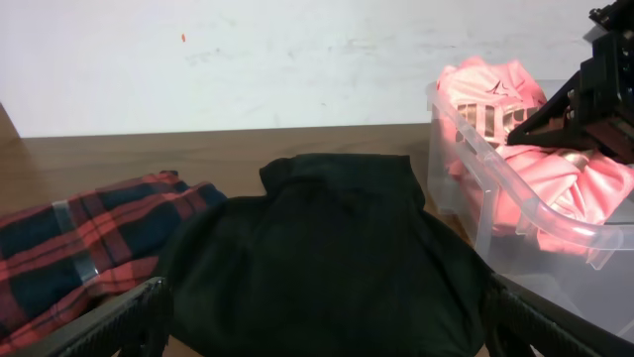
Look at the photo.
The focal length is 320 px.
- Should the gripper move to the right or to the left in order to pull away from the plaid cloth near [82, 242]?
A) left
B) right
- B)
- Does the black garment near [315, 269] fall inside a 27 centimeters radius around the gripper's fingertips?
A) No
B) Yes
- B)
